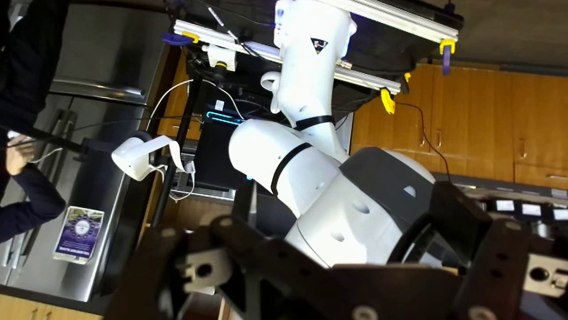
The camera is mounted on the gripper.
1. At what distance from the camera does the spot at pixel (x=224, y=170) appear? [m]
1.18
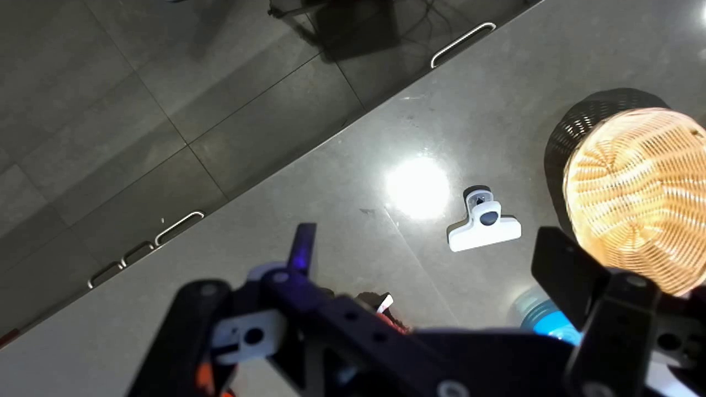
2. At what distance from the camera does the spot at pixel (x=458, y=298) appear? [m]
0.54
